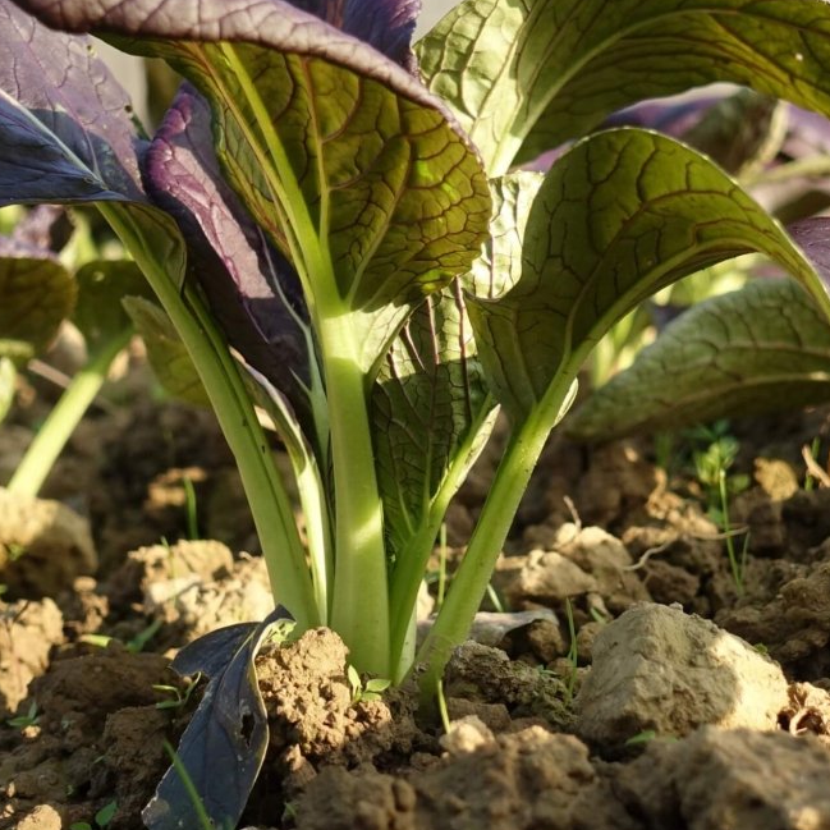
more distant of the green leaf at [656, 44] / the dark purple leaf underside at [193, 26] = green leaf
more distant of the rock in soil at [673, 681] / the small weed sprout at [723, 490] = small weed sprout
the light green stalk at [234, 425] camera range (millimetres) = 503
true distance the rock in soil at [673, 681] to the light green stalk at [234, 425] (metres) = 0.11
